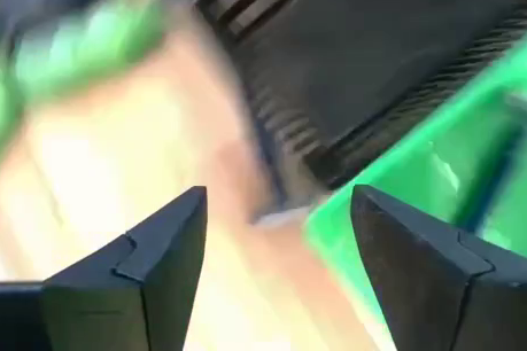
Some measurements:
Does the part of the green basket at (417,193) lie within pixel columns 0 to width / 2?

no

Is more or less of the green basket at (417,193) found on the photo's left half than on its right half?

less

If a curtain were drawn across the photo starting from the left edge, would the dark basket at (392,43) be hidden before the centre is?

no

